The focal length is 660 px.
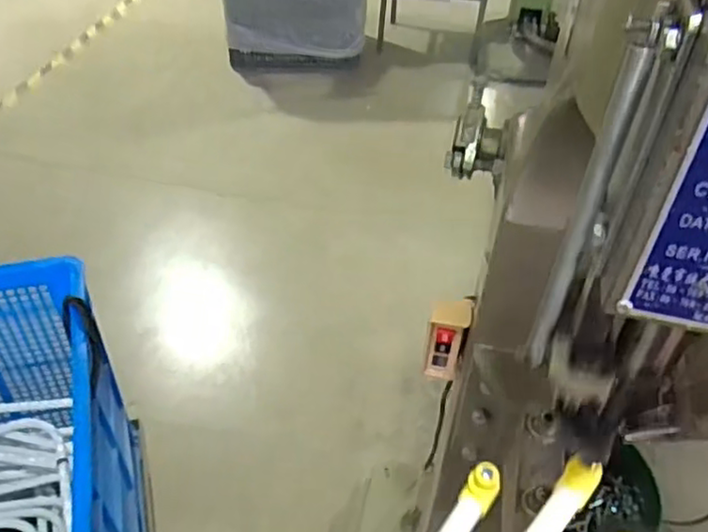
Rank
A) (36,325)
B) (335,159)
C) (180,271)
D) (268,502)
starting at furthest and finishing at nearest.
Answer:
(335,159), (180,271), (268,502), (36,325)

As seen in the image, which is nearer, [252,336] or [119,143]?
[252,336]

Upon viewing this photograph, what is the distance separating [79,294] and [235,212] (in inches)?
53.48

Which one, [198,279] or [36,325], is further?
[198,279]

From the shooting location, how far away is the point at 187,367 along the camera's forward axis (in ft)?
6.306

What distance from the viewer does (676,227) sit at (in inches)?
9.55

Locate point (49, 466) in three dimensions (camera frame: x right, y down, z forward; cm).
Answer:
(-59.2, 38.9, 128.1)

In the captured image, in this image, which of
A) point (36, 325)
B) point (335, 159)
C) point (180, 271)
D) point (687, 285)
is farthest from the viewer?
point (335, 159)

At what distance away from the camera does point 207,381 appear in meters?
1.891

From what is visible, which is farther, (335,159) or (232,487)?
(335,159)

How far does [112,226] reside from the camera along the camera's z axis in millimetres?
2377

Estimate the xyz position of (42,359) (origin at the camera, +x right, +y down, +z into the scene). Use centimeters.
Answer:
(-60.8, 18.2, 128.8)

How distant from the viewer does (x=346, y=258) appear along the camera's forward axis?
2.154m

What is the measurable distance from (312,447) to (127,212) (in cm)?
125.0

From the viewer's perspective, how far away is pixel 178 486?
1.667 m

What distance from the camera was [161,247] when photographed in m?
2.299

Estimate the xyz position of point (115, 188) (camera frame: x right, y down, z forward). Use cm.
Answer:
(-91.6, -29.8, 253.8)

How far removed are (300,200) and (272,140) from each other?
40.7cm

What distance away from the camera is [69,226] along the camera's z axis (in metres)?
2.360

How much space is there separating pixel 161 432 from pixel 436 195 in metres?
1.149

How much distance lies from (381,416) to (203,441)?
0.486 m

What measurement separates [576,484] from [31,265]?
1.047 meters

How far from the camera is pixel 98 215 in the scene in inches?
94.81
